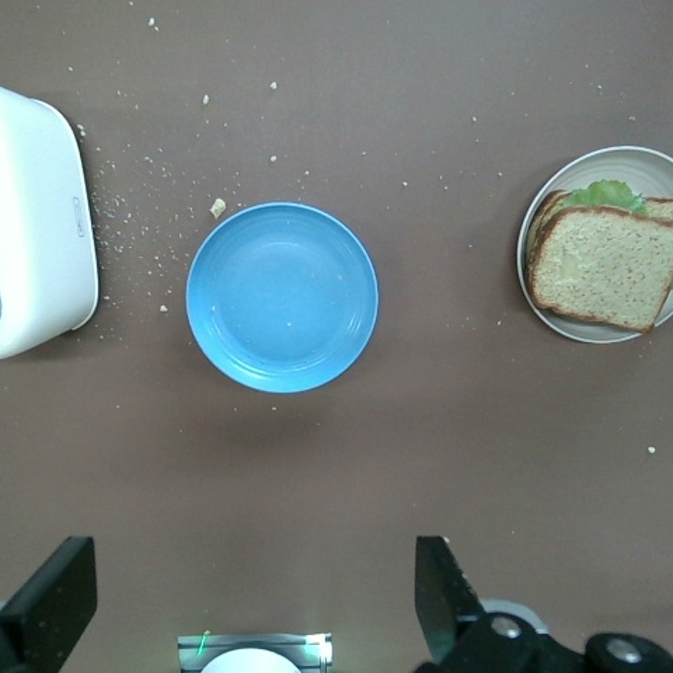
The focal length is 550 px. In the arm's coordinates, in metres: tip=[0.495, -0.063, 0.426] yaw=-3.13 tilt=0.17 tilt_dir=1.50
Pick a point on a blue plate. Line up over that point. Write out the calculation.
Blue plate: pixel (282, 283)
Where the gripper would land: (287, 297)
Gap right in the image ≈ -0.005 m
Gap up in the image ≈ 0.015 m
Image right, in the arm's axes = (cos(yaw), sin(yaw)) = (cos(-3.13), sin(-3.13)) = (-1.000, -0.012)
Image up, in the arm's axes = (-sin(yaw), cos(yaw)) = (0.012, -1.000)
Move = gap right × image right + gap up × image up = -0.005 × (-1.000, -0.012) + 0.015 × (0.012, -1.000) = (0.005, -0.015) m
New position = tip + move = (0.495, -0.063) + (0.005, -0.015) = (0.500, -0.078) m
Distance to move = √(0.005² + (-0.015)²) = 0.016 m
Lined up already (within 0.02 m)? 0.016 < 0.02, so yes
